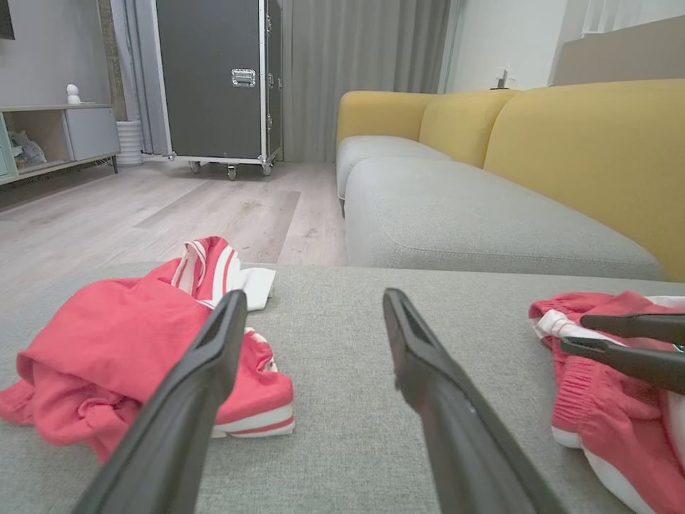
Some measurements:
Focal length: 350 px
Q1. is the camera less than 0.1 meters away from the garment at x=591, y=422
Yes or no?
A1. no

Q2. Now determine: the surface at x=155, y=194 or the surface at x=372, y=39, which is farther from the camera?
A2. surface at x=372, y=39

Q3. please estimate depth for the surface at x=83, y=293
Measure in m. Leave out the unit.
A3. 0.25

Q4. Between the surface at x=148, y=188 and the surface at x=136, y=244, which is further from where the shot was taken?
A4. surface at x=148, y=188

